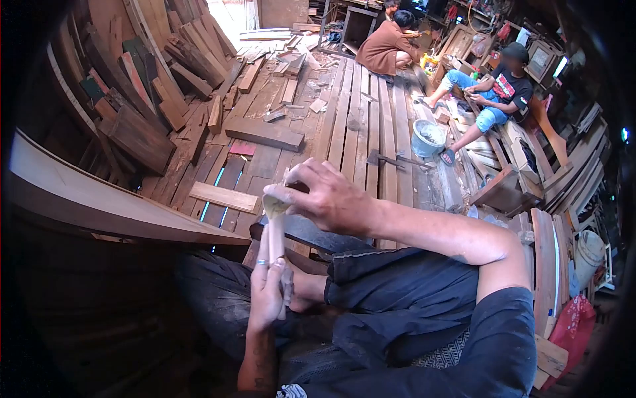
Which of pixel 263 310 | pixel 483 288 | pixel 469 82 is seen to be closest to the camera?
pixel 483 288

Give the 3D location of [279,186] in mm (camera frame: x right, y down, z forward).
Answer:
(-61, -15, 287)

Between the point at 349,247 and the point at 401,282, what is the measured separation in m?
0.142

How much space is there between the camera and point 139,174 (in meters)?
1.013

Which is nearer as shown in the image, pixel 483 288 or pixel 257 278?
pixel 483 288

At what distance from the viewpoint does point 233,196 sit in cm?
106.3

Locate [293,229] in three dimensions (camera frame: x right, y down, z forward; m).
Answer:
(-0.065, 0.072, 0.447)

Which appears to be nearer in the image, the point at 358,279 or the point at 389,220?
the point at 389,220

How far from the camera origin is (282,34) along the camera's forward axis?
2.063 m

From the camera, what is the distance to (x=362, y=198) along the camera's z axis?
0.936 ft

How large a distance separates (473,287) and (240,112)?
1.681 meters

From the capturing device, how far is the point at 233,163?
1238 millimetres

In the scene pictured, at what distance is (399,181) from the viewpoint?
1202 mm

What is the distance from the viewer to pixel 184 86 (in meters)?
1.285

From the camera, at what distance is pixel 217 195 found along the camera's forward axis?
3.446 ft

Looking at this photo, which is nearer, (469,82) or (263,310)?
(263,310)

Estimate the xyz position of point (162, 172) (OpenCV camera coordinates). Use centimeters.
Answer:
(-111.1, -17.5, 108.5)

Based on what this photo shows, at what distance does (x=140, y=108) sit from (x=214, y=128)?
0.644 m

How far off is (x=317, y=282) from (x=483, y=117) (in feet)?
4.892

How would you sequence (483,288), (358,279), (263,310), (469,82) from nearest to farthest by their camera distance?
1. (483,288)
2. (263,310)
3. (358,279)
4. (469,82)

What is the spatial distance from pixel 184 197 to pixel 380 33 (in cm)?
208.6

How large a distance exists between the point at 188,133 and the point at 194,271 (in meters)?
1.274

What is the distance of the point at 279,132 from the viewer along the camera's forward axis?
1.273m
